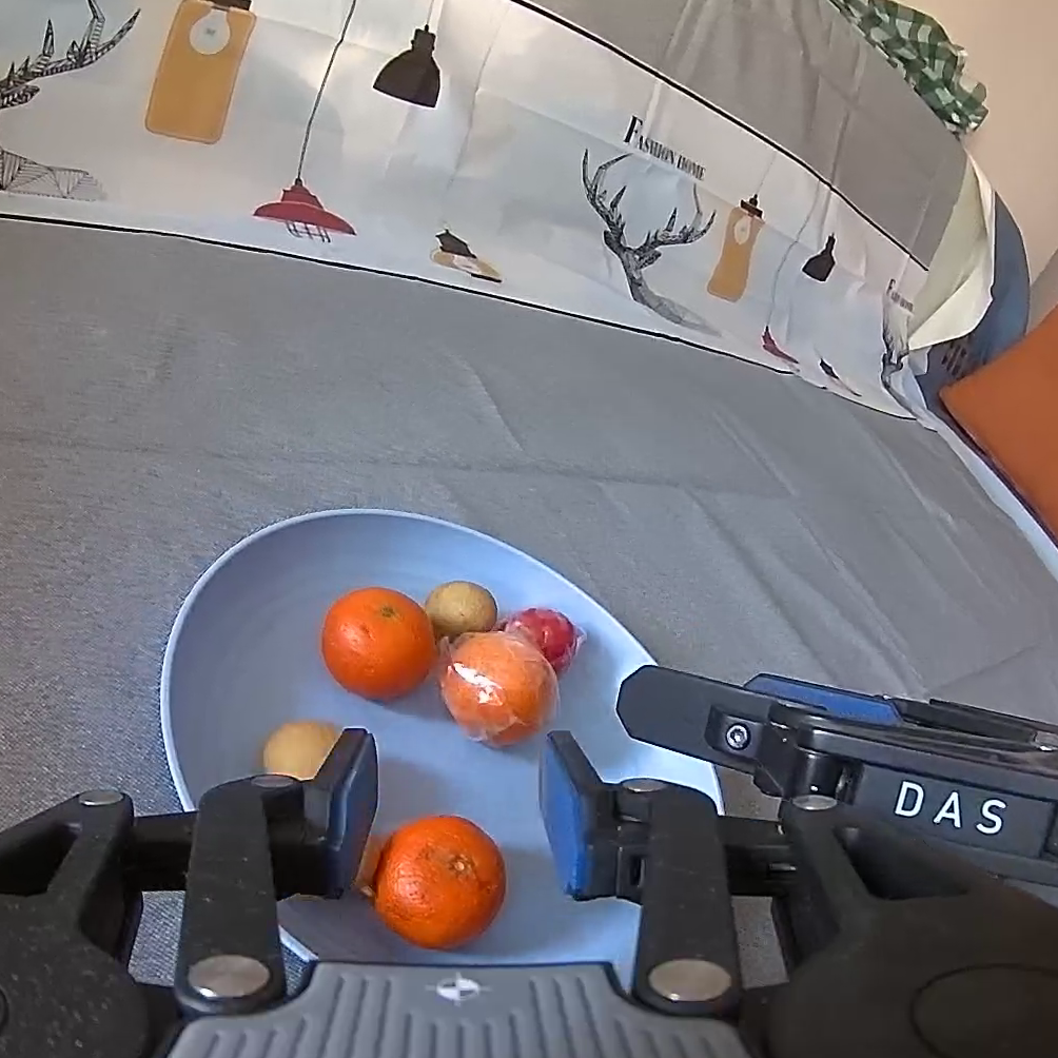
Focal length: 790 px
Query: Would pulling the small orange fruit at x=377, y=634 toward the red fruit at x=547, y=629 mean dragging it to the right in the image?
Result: Yes.
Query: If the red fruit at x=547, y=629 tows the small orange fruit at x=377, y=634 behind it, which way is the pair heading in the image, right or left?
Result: Right.
